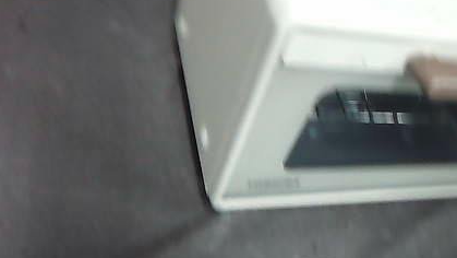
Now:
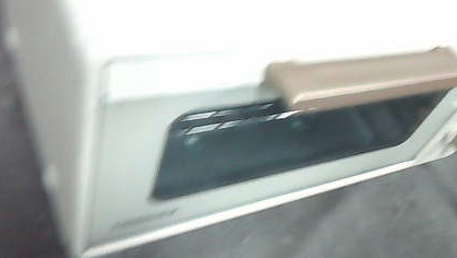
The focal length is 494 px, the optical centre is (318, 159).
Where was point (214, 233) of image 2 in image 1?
[322, 214]
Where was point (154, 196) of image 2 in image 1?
[287, 162]
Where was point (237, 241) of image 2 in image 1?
[341, 225]
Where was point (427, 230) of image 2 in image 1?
out of view
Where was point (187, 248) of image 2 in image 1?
[298, 222]
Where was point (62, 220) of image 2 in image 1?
[209, 172]
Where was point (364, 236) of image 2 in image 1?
out of view
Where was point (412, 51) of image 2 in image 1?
out of view
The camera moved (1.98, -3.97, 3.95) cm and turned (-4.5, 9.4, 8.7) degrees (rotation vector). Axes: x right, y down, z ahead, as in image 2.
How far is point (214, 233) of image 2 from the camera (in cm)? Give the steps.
In image 1: (322, 214)
Lens distortion: small
Without the rotation = (322, 214) rotated by (4.5, -9.4, -8.7) degrees = (246, 180)
Parallax in y = 180 - 233 = -53 px
Pixels from centre = 180 - 159 = 21 px
Depth = (focal length * move down - pixels from centre * move ahead) / parallax = (494 * (-3.97) - 21 * 3.95) / (-53) = (-1961.18 - 82.95) / (-53) = -2044.13 / (-53) = 38.6 cm
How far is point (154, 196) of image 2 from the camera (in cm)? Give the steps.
In image 1: (287, 162)
Lens distortion: small
Without the rotation = (287, 162) rotated by (4.5, -9.4, -8.7) degrees = (202, 134)
Parallax in y = 134 - 196 = -62 px
Pixels from centre = 134 - 159 = -25 px
Depth = (focal length * move down - pixels from centre * move ahead) / parallax = (494 * (-3.97) - (-25) * 3.95) / (-62) = (-1961.18 - (-98.75)) / (-62) = -1862.43 / (-62) = 30.0 cm
